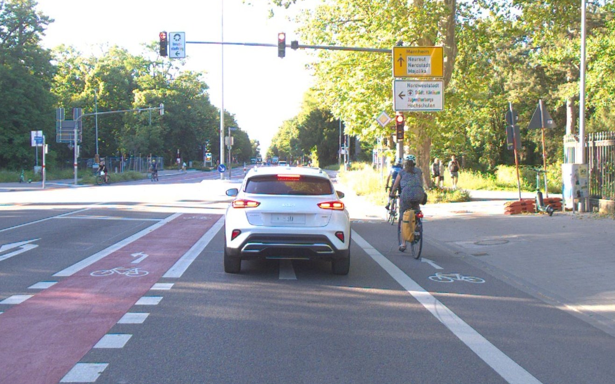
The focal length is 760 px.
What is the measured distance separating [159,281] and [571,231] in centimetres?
943

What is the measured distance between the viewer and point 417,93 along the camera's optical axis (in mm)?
26442

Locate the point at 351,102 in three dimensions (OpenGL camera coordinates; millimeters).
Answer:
(1701, 3293, -29098)

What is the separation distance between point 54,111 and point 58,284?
6476cm

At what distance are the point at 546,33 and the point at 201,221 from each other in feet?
60.9

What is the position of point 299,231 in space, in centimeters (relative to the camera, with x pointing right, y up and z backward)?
(-11, -50, -1023)

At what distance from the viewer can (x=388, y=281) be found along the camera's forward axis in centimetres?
1045

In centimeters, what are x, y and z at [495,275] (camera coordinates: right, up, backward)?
(277, -118, -1124)

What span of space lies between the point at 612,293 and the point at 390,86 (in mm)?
20405

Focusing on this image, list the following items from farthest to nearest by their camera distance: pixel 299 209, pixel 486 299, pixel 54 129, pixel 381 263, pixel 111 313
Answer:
pixel 54 129
pixel 381 263
pixel 299 209
pixel 486 299
pixel 111 313

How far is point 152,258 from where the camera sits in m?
12.2

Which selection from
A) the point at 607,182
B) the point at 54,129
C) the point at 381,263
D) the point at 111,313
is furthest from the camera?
the point at 54,129

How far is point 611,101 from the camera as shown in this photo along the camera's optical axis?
812 inches

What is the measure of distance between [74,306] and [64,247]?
19.5ft

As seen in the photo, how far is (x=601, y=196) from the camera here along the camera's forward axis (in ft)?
66.3

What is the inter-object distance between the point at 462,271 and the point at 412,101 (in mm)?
15472

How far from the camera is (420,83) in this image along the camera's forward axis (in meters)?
26.5

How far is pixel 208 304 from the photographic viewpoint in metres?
8.43

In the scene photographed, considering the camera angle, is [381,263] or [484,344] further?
[381,263]

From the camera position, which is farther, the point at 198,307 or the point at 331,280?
the point at 331,280

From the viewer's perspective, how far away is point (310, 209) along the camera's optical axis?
10278 mm

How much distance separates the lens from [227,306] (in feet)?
27.5

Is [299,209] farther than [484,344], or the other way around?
[299,209]
